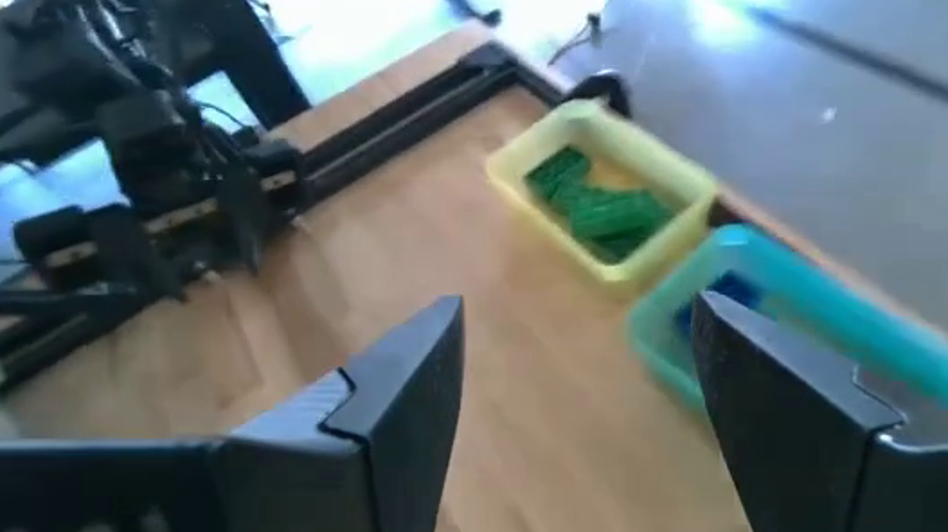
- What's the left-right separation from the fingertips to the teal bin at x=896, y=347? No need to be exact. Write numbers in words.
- Right twenty-four centimetres.
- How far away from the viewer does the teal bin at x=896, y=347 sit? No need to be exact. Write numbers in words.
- Thirty-nine centimetres.
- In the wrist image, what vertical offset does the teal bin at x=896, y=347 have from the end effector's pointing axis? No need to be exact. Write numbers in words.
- Down sixteen centimetres.
